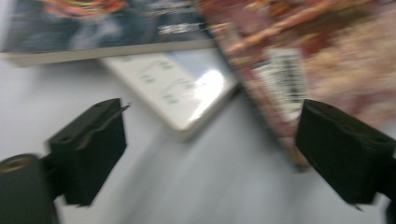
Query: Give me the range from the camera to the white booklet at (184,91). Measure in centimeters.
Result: 12.3 centimetres
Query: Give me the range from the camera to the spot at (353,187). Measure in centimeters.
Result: 6.1 centimetres
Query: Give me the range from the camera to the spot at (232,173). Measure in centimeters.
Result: 12.3 centimetres
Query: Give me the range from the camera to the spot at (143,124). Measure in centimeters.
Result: 13.3 centimetres
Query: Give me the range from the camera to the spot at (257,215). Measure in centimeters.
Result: 11.5 centimetres
